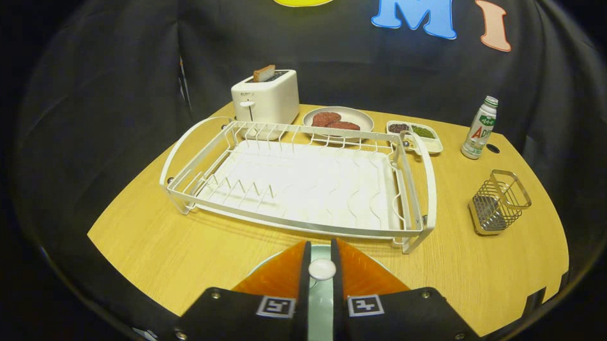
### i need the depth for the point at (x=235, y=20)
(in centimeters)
60.1 centimeters.

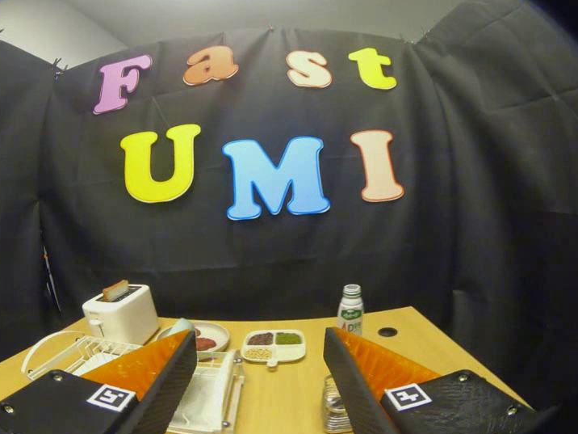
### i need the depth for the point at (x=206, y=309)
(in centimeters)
86.6 centimeters.

